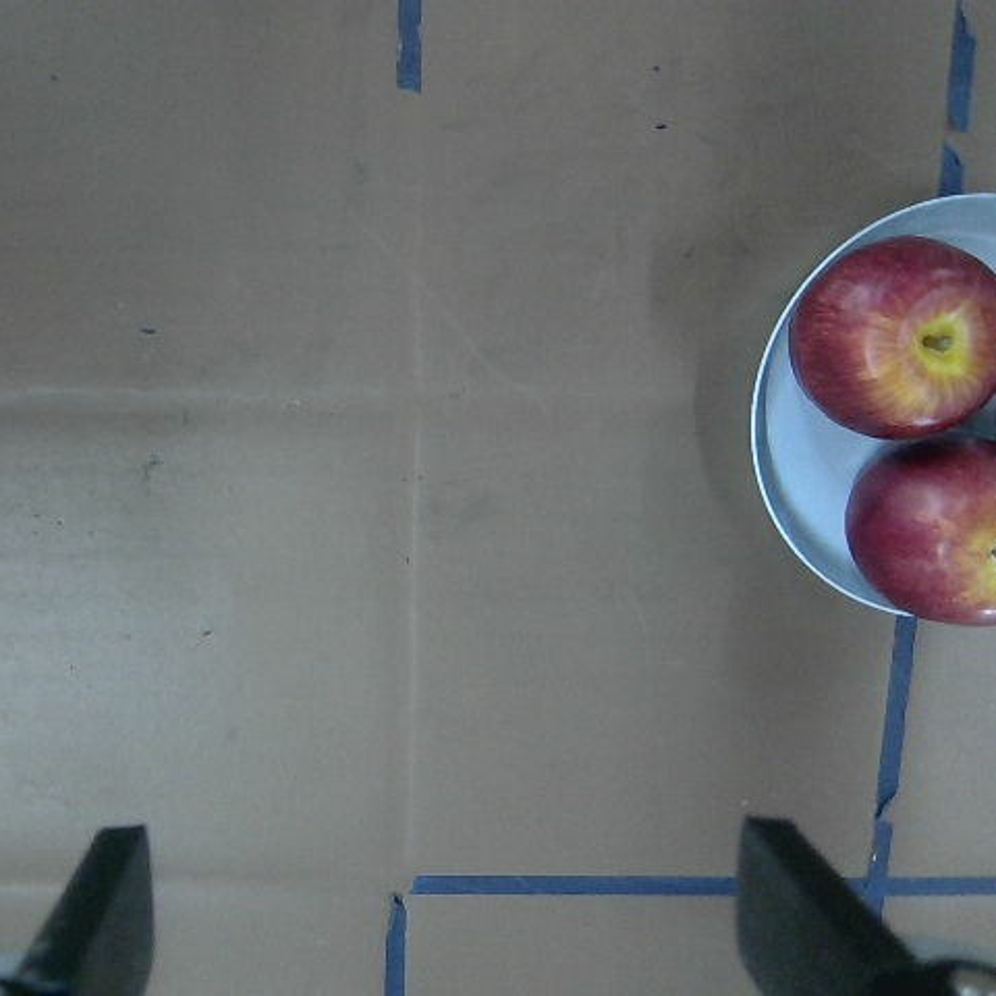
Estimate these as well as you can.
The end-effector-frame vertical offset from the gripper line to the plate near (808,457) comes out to 5.1 centimetres up.
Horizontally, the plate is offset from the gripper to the right.
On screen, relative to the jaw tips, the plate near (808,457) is higher.
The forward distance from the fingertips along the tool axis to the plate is 27.2 centimetres.
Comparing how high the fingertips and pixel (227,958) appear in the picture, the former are higher.
